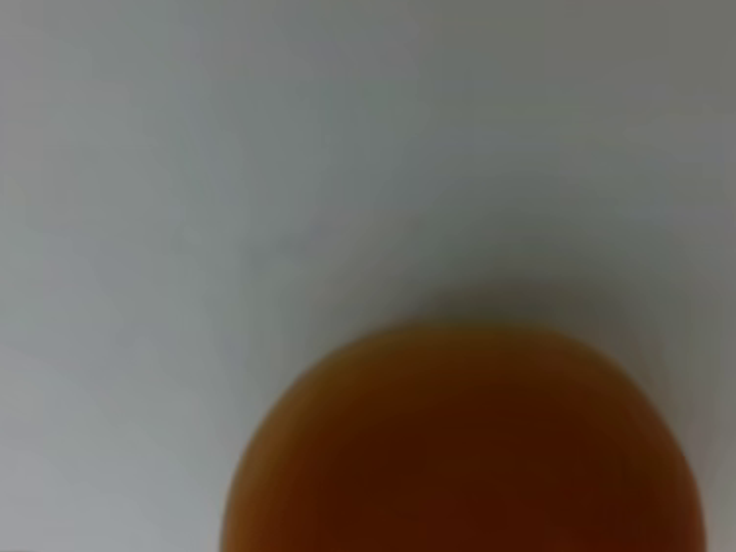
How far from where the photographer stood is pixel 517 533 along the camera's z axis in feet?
0.508

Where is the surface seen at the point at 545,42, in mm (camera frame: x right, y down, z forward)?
(30, -39, 198)

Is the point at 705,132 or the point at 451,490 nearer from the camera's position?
the point at 451,490

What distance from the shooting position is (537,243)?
0.201m

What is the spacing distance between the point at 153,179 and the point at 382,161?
0.039m

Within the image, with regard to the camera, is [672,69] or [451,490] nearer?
[451,490]

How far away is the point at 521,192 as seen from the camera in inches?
7.88

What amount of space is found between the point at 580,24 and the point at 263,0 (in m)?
0.053

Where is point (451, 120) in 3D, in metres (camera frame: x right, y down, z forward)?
(0.014, -0.026, 0.200)

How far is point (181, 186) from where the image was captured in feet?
0.670

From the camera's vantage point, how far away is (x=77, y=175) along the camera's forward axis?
0.674 feet

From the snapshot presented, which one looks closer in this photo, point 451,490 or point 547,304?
point 451,490

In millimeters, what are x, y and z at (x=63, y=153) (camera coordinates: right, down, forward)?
(-52, -21, 205)

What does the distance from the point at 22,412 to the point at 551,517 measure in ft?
0.329

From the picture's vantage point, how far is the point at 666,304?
0.200 metres

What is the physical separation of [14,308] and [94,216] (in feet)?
0.070

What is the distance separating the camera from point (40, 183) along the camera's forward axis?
20.6 centimetres

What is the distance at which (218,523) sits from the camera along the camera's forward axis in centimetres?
20.8

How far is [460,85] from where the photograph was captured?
0.200 meters

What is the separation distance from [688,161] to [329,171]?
0.199 ft

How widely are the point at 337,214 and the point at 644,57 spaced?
5.8 cm
